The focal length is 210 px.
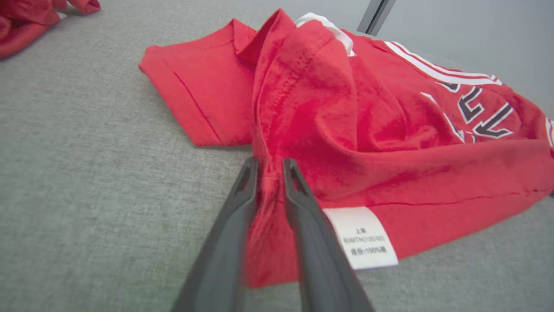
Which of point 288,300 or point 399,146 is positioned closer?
point 288,300

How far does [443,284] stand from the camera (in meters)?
0.108

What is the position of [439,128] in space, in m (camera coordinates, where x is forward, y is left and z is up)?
(0.139, -0.108, 0.018)

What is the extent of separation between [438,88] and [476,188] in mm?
83

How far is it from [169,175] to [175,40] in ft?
0.459

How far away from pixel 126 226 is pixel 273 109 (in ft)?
0.289

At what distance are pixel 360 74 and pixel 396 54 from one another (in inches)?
6.87

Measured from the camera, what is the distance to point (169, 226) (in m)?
0.096

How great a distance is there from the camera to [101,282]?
81 millimetres

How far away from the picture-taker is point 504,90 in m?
0.216

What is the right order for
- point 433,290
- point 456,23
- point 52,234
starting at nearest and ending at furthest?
point 52,234
point 433,290
point 456,23

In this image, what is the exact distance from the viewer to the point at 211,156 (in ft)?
0.396

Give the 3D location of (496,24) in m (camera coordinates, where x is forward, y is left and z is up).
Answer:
(0.560, -0.630, 0.377)

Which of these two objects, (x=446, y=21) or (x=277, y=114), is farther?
(x=446, y=21)

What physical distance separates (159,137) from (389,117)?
134 mm

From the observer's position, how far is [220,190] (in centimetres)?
11.1

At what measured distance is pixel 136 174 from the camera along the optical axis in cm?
10.6

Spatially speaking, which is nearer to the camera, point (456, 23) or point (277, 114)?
point (277, 114)

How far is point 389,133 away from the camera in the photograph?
12.5 centimetres

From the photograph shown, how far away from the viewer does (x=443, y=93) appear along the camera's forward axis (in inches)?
6.61

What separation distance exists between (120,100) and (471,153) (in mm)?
219

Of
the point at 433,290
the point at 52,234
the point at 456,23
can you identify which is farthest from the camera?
the point at 456,23

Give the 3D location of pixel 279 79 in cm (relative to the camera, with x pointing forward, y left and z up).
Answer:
(11.3, -0.1, 4.1)
